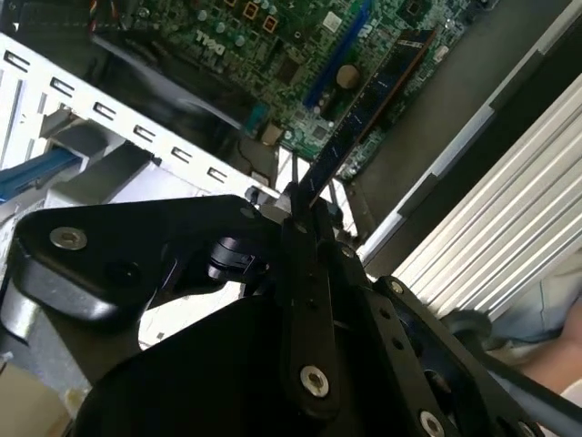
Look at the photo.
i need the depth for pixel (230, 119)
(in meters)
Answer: Its depth is about 0.204 m.
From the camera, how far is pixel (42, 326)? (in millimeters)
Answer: Its depth is about 66 mm.
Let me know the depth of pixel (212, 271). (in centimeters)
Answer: Somewhere near 10.3 cm.
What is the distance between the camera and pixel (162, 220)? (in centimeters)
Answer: Looks like 9.0 cm.
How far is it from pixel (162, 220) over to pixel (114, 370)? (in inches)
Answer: Best guess: 1.6 in.
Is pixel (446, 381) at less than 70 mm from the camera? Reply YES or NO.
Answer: NO
